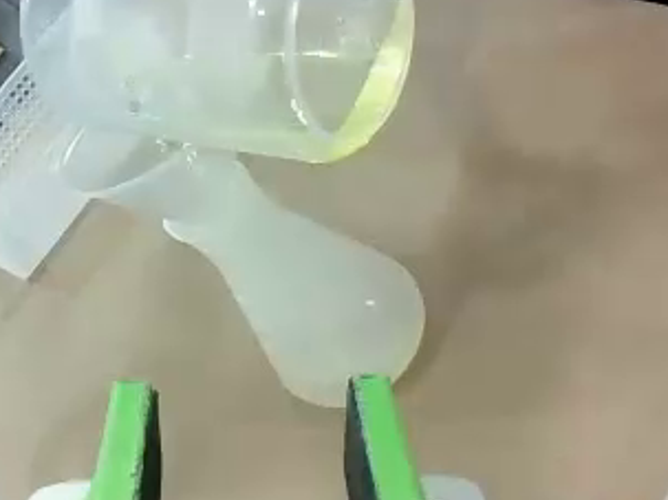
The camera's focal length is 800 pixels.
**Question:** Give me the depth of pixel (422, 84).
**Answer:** 60.6 cm or so.

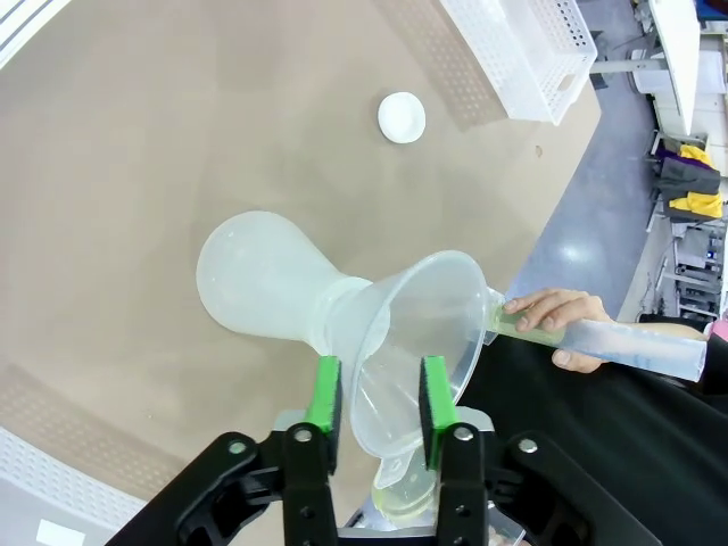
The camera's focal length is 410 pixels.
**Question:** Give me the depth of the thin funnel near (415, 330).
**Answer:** 21.7 cm or so.

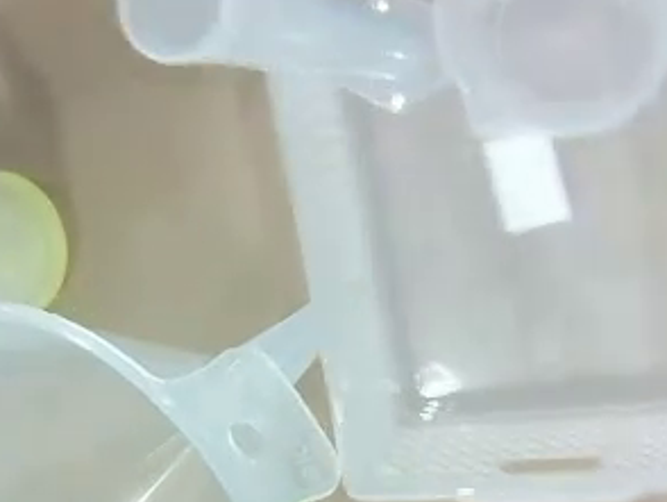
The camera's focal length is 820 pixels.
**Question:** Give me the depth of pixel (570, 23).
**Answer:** 41.5 cm or so.

